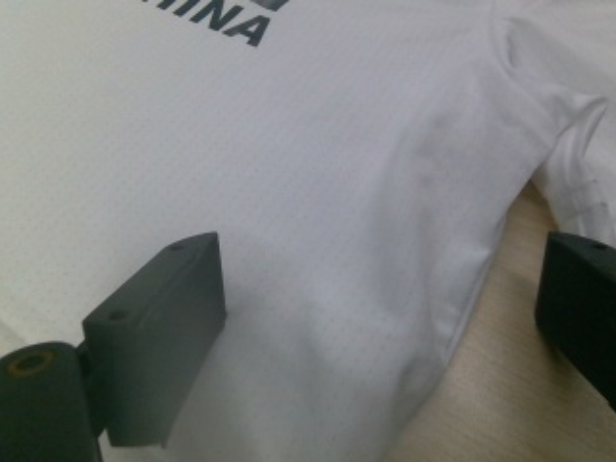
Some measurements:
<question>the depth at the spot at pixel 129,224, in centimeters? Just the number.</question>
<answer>12.3</answer>
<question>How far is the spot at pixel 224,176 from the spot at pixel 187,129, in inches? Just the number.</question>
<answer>0.9</answer>
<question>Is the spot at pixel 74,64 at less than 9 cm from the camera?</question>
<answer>no</answer>
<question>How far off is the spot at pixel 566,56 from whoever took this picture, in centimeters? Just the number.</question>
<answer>14.0</answer>
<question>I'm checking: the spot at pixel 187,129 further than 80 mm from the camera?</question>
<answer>yes</answer>
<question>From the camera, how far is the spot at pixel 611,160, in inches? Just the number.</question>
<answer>4.6</answer>
